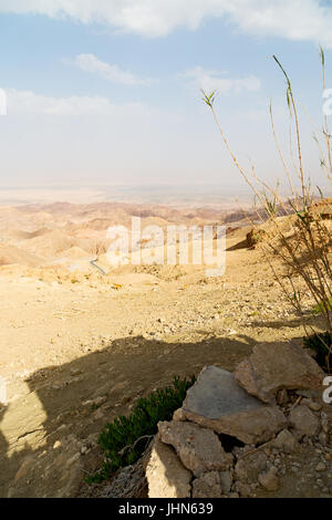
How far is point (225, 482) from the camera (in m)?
1.977
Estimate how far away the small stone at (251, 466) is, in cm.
201.4
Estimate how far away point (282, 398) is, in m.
2.467
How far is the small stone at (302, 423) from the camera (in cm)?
220.7
